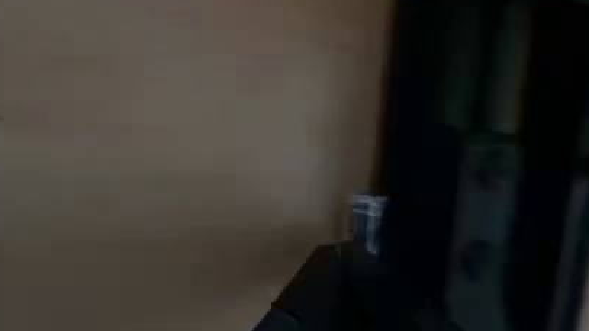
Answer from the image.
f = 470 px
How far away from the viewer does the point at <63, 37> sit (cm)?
7.9
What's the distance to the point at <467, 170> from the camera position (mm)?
104
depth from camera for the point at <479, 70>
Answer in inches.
4.0
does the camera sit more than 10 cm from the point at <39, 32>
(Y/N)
N
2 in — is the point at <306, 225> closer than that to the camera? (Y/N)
N
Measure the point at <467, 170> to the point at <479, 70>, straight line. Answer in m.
0.022
